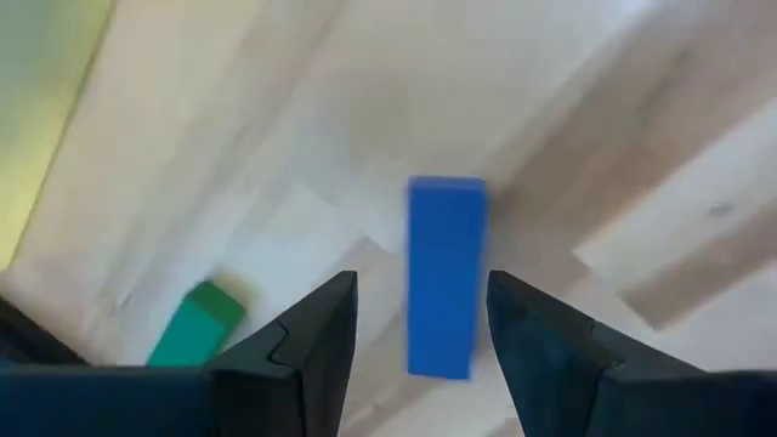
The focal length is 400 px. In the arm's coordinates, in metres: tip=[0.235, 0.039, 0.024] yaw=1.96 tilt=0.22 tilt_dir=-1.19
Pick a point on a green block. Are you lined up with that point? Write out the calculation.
Green block: pixel (209, 315)
Spot straight below the gripper: (433, 268)
Offset right in the picture ≈ -0.090 m
Offset up in the picture ≈ -0.033 m
Picture right, in the arm's axes = (cos(yaw), sin(yaw)) = (cos(1.96), sin(1.96)) = (-0.379, 0.925)
Picture up, in the arm's axes = (-sin(yaw), cos(yaw)) = (-0.925, -0.379)
Move = offset right × picture right + offset up × picture up = -0.090 × (-0.379, 0.925) + (-0.033) × (-0.925, -0.379) = (0.065, -0.071) m
New position = tip + move = (0.235, 0.039) + (0.065, -0.071) = (0.300, -0.032) m
Length of the move = √(0.065² + (-0.071)²) = 0.096 m
Lined up (within 0.02 m)? 0.096 ≥ 0.02, so no
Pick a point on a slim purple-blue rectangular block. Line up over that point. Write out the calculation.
Slim purple-blue rectangular block: pixel (446, 199)
Spot straight below the gripper: (433, 268)
Offset right in the picture ≈ 0.003 m
Offset up in the picture ≈ 0.023 m
Picture right, in the arm's axes = (cos(yaw), sin(yaw)) = (cos(1.96), sin(1.96)) = (-0.379, 0.925)
Picture up, in the arm's axes = (-sin(yaw), cos(yaw)) = (-0.925, -0.379)
Move = offset right × picture right + offset up × picture up = 0.003 × (-0.379, 0.925) + 0.023 × (-0.925, -0.379) = (-0.022, -0.006) m
New position = tip + move = (0.235, 0.039) + (-0.022, -0.006) = (0.213, 0.033) m
Length of the move = √((-0.022)² + (-0.006)²) = 0.023 m
Lined up before the move (within 0.02 m)? 0.023 ≥ 0.02, so no
